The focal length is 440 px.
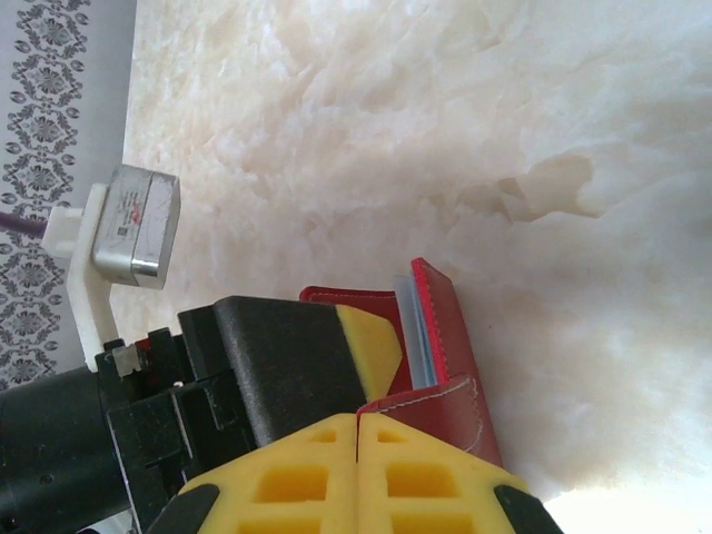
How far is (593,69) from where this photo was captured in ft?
0.57

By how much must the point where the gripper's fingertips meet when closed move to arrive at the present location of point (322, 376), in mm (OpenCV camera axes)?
(-11, -5, 35)

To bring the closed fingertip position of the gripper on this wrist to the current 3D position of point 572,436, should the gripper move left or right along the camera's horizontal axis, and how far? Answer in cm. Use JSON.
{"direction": "right", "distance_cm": 8.5}

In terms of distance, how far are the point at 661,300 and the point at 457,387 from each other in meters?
0.08

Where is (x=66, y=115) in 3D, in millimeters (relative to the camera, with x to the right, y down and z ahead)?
(-362, -196, 541)

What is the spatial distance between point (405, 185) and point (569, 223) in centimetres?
8.7

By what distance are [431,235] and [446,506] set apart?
6.78 inches

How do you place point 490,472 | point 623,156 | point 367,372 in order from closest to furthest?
point 490,472 → point 367,372 → point 623,156

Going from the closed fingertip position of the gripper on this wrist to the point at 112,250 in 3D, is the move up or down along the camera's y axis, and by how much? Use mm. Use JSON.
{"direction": "up", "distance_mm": 43}

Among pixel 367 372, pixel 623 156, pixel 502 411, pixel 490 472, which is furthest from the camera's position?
pixel 502 411

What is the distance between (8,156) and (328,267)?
471 millimetres

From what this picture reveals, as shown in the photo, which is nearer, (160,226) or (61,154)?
(160,226)

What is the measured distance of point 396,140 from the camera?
0.24 metres

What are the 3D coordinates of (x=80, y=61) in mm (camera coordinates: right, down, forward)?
(-349, -266, 549)

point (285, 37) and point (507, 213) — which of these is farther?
point (285, 37)

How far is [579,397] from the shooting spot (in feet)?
0.56

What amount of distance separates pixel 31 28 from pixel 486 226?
603 millimetres

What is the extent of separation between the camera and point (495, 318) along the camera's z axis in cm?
19.6

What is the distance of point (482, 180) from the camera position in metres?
0.20

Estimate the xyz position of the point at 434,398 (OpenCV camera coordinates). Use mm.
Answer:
(22, 36, 123)

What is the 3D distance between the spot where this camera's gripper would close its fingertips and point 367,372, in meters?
0.04

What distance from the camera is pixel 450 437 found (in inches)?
4.90

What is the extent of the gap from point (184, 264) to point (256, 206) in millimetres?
121

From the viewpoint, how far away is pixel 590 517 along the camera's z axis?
0.17m

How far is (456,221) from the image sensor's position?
212 mm

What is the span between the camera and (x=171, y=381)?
14.8cm

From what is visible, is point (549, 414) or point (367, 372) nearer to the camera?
point (367, 372)
